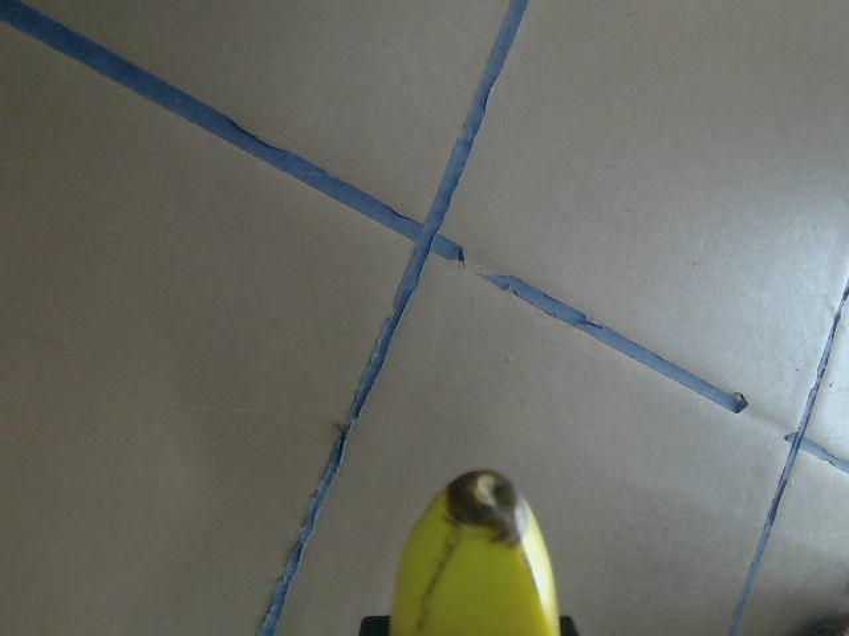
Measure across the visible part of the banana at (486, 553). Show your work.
True span ~ 3.7 cm
Edge pixels: (402, 553), (547, 553)
Span in the image = 547 - 402 = 145 px
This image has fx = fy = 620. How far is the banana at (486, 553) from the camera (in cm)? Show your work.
Distance from the camera = focal length * true span / span in the image = 620 * 3.7 / 145 = 15.8 cm
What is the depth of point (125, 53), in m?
0.26
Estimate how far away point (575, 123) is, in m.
0.37
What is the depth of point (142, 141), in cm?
26.2
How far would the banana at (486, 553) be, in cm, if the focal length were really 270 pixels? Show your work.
Distance from the camera = focal length * true span / span in the image = 270 * 3.7 / 145 = 6.9 cm
